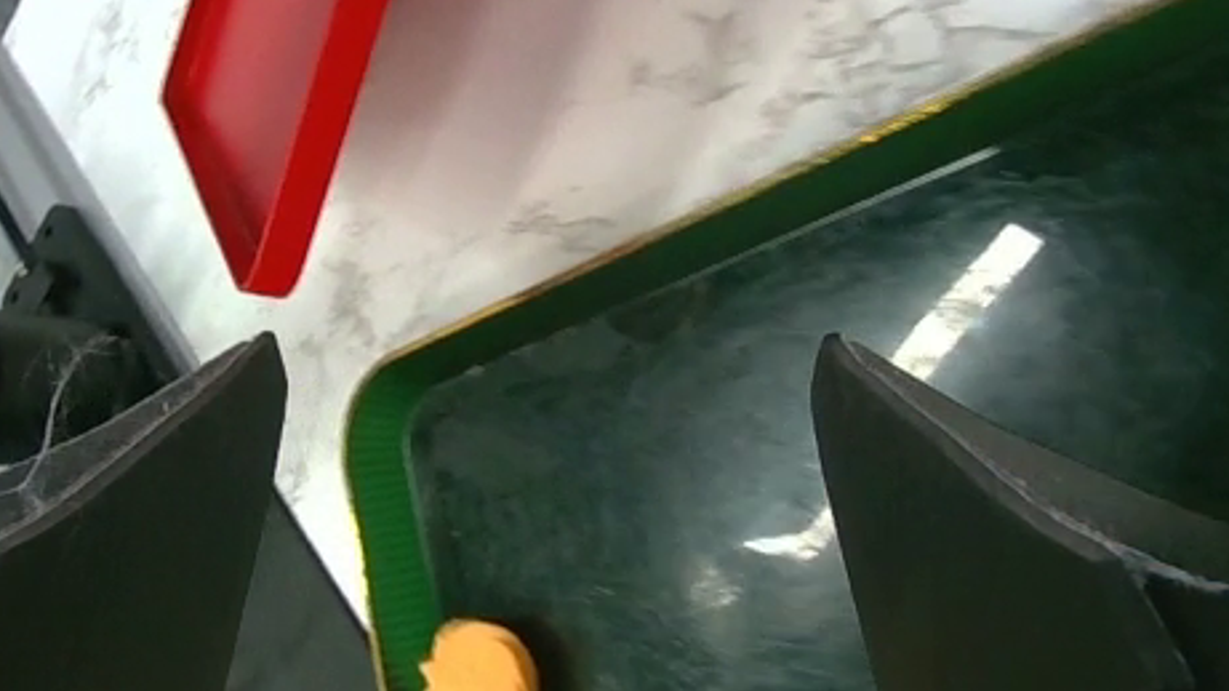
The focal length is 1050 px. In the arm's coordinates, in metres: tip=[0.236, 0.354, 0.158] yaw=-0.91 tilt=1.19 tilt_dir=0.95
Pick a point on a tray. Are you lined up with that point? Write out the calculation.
Tray: at (1099, 241)
Spot straight below the gripper: (881, 411)
Gap right in the picture ~ 0.055 m
Gap up in the picture ~ 0.036 m
Picture right, in the arm's axes = (cos(yaw), sin(yaw)) = (cos(-0.91), sin(-0.91)) = (0.614, -0.790)
Picture up, in the arm's axes = (-sin(yaw), cos(yaw)) = (0.790, 0.614)
Move = gap right * picture right + gap up * picture up = 0.055 * (0.614, -0.790) + 0.036 * (0.790, 0.614) = (0.062, -0.021) m
New position = tip + move = (0.236, 0.354) + (0.062, -0.021) = (0.298, 0.333) m
Length of the move = sqrt(0.062**2 + (-0.021)**2) = 0.065 m
Lined up (within 0.02 m)? 0.065 >= 0.02, so no
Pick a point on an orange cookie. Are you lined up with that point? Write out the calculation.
Orange cookie: at (483, 676)
Spot straight below the gripper: (881, 411)
Gap right in the picture ~ -0.116 m
Gap up in the picture ~ -0.072 m
Picture right, in the arm's axes = (cos(yaw), sin(yaw)) = (cos(-0.91), sin(-0.91)) = (0.614, -0.790)
Picture up, in the arm's axes = (-sin(yaw), cos(yaw)) = (0.790, 0.614)
Move = gap right * picture right + gap up * picture up = -0.116 * (0.614, -0.790) + (-0.072) * (0.790, 0.614) = (-0.128, 0.047) m
New position = tip + move = (0.236, 0.354) + (-0.128, 0.047) = (0.108, 0.401) m
Length of the move = sqrt((-0.128)**2 + 0.047**2) = 0.136 m
Lined up (within 0.02 m)? 0.136 >= 0.02, so no
